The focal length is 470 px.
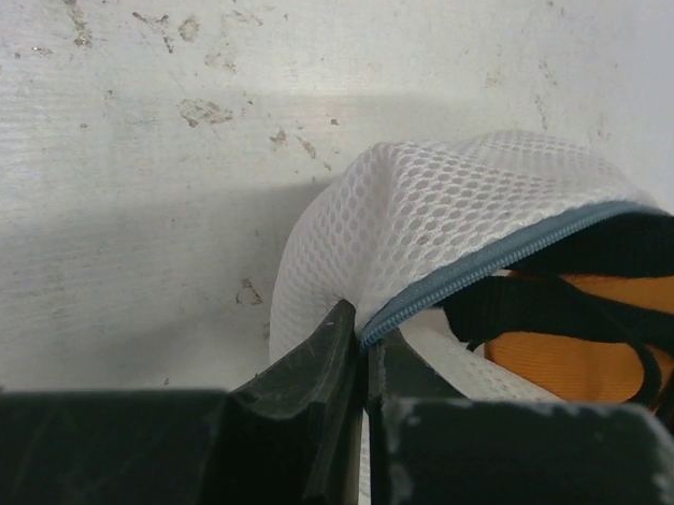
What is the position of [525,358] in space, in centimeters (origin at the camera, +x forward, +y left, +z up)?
(16.5, -7.0, -3.9)

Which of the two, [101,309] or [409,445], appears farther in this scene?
[101,309]

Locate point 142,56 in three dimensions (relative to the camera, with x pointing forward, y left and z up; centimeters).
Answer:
(18.2, 7.2, 7.4)

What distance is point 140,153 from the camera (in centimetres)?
18.4

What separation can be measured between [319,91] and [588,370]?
171 millimetres

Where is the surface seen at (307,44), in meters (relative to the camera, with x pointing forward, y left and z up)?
(0.224, 0.013, 0.099)

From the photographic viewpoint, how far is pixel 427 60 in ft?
0.892

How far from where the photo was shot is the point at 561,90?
14.50 inches

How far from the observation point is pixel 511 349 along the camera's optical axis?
165 millimetres

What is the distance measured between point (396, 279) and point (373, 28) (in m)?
0.185

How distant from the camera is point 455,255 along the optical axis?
0.108m

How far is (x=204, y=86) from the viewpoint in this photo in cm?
19.6

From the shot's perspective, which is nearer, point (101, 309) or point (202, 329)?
point (101, 309)

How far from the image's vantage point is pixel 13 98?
160 millimetres

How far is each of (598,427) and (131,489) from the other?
0.031 m

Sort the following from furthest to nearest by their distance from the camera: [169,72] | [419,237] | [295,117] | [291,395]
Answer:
[295,117]
[169,72]
[419,237]
[291,395]

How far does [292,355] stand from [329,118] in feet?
0.531

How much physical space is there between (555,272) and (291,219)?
0.411ft

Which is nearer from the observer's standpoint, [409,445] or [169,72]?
[409,445]

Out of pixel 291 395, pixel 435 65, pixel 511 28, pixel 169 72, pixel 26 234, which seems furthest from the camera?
pixel 511 28

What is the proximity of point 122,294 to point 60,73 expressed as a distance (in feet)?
0.262

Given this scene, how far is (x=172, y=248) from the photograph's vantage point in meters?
0.194

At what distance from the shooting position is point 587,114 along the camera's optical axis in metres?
0.399
